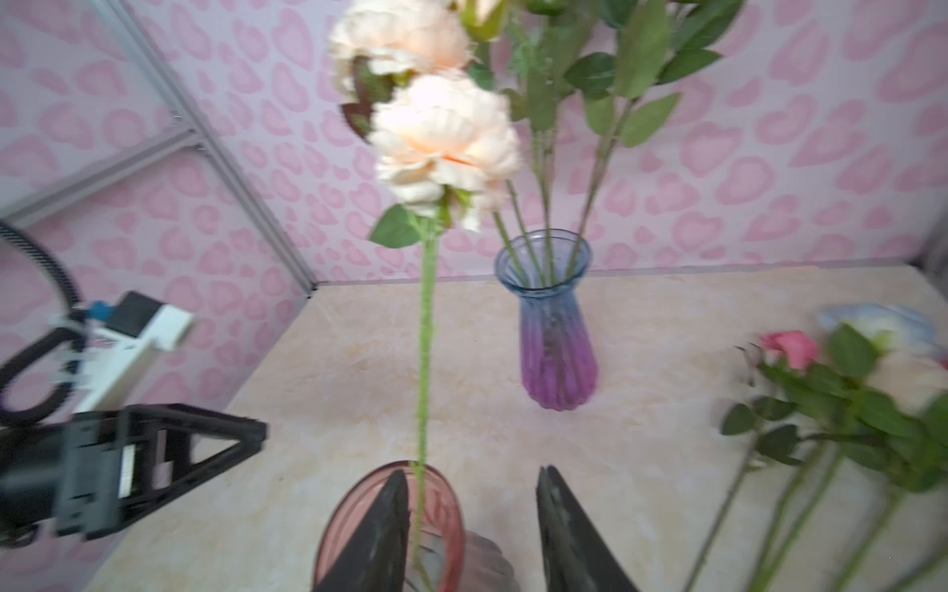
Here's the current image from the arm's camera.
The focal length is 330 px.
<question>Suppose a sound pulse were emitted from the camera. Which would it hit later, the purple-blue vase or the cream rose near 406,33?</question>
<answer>the purple-blue vase</answer>
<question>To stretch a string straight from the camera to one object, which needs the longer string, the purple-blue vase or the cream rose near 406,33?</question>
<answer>the purple-blue vase</answer>
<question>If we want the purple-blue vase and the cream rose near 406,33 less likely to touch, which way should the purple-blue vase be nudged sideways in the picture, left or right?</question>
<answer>right</answer>
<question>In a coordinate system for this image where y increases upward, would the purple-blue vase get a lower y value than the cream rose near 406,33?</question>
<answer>yes</answer>
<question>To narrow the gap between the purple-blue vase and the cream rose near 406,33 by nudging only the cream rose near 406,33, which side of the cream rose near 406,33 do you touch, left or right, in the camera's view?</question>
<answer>left</answer>
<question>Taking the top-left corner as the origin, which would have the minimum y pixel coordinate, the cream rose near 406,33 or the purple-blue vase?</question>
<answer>the cream rose</answer>
